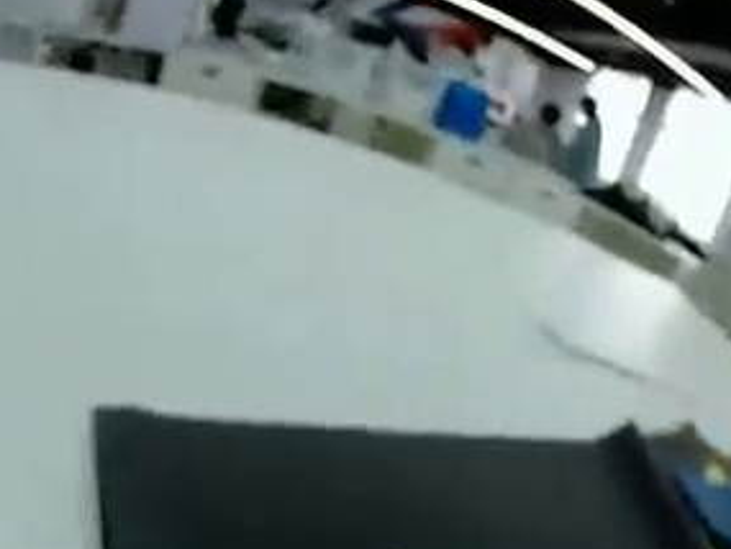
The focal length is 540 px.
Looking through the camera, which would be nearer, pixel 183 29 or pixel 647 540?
pixel 647 540

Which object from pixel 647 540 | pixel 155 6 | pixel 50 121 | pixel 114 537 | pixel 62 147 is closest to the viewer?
pixel 114 537

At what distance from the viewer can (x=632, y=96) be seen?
18.064 feet

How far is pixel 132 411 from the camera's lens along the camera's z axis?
18.8 centimetres

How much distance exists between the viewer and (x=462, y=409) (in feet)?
0.962

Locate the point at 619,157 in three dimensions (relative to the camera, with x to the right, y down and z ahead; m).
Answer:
(2.895, -1.335, 5.549)

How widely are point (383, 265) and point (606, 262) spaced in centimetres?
69.4

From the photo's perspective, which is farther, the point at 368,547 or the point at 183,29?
the point at 183,29

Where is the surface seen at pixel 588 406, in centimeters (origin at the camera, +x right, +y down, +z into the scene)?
(16.7, 8.8, 36.7)

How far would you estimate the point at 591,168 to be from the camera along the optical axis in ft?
14.134

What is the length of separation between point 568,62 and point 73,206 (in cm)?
684.6

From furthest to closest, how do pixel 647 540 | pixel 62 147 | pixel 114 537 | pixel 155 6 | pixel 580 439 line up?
pixel 155 6 → pixel 62 147 → pixel 580 439 → pixel 647 540 → pixel 114 537

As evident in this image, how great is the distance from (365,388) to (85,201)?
9.43 inches

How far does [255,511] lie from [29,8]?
2.474 m

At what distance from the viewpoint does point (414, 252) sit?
0.511 m

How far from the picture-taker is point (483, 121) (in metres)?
2.427

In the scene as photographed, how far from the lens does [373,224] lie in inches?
21.34

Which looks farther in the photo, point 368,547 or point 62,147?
point 62,147

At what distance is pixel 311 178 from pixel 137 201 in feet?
0.896

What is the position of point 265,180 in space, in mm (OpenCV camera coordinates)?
(-99, -97, 547)

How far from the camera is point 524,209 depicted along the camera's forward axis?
246.1 centimetres

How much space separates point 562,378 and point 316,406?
0.231 m

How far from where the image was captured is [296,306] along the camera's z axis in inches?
12.67
